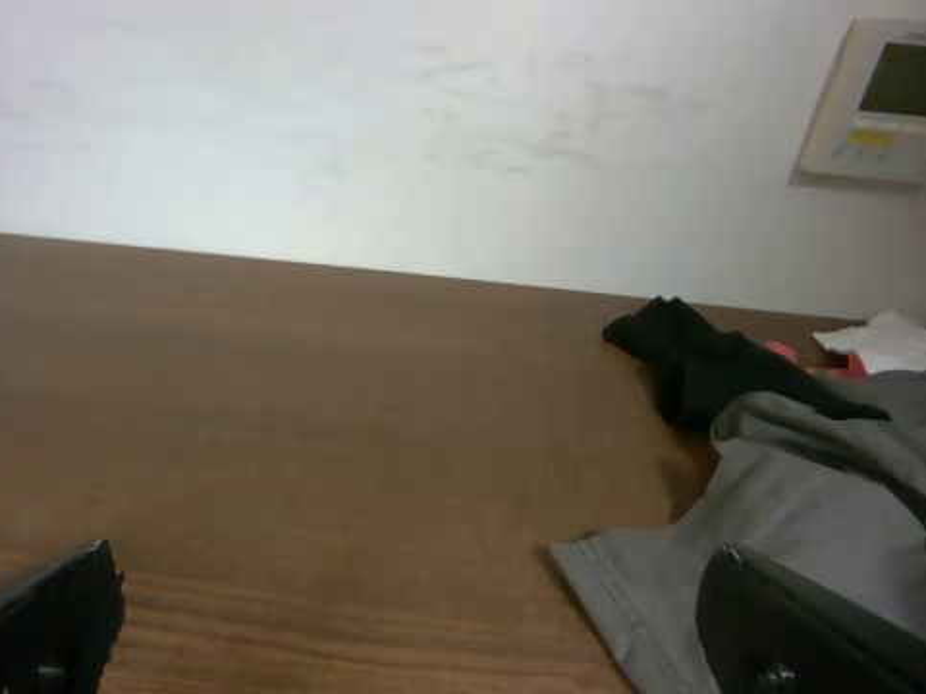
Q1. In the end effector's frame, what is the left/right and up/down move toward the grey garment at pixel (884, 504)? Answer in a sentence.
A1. It's 9.0 in to the right and 4.8 in down in the gripper's frame.

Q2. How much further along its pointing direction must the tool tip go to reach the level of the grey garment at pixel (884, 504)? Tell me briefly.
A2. 6.7 in.

